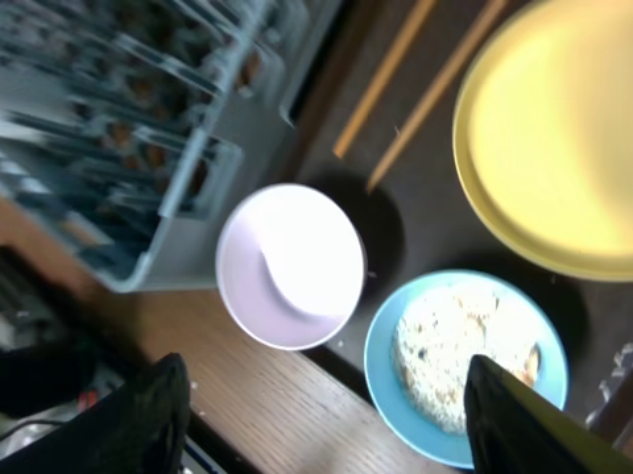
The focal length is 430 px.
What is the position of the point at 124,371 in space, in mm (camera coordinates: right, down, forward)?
(-191, 134, 426)

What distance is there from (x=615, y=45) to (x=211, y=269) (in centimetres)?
33.4

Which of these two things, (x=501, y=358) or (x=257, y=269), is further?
(x=257, y=269)

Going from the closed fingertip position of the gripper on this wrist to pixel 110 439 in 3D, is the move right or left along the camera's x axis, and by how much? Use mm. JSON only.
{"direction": "left", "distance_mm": 32}

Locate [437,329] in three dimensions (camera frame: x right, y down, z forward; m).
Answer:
(0.088, 0.068, 0.311)

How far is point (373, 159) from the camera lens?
336mm

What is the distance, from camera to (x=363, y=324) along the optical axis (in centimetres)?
33.6

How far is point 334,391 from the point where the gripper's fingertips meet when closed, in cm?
26.8

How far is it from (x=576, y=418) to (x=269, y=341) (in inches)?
8.46

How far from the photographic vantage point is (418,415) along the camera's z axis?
309 millimetres

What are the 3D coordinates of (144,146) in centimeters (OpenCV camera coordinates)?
(-16.8, -8.8, 41.9)

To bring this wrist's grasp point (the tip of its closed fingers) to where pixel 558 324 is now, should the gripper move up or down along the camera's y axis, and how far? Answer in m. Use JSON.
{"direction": "down", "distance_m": 0.024}

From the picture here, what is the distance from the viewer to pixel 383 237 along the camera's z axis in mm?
332

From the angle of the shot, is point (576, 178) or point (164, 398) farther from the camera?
point (576, 178)

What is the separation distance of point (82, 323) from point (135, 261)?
16.1 cm

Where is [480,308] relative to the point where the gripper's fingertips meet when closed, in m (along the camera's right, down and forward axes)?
(0.112, 0.015, 0.198)

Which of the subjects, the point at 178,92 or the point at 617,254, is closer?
the point at 617,254

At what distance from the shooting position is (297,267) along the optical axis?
1.154 ft

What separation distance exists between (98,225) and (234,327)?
0.509 feet

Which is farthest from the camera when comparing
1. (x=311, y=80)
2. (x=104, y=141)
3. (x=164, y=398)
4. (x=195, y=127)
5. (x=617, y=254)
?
(x=104, y=141)

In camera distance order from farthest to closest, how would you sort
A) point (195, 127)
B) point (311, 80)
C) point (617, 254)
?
point (195, 127) > point (311, 80) > point (617, 254)

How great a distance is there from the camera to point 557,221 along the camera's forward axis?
0.282 metres

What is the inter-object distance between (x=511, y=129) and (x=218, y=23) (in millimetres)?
270

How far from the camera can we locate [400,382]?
31.9 cm

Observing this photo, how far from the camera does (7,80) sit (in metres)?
0.408

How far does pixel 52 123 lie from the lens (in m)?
0.432

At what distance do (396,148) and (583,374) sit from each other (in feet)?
0.662
